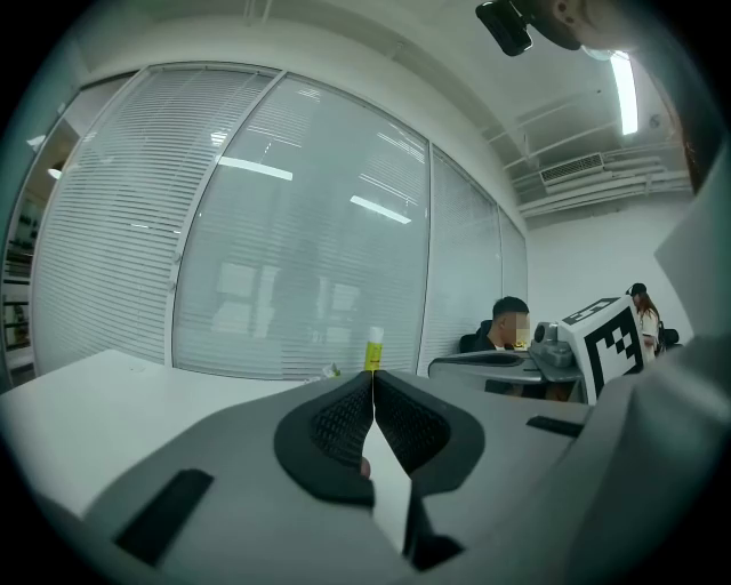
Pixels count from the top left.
Question: From the camera, how far is the yellow bottle near (374,351)?
Answer: Around 0.614 m.

Question: I'd like the distance from the camera to the seated person near (511,325).
Answer: Around 0.763 m.

Question: Looking at this photo, what's the depth of pixel (435,277)?
Answer: Around 0.954 m.

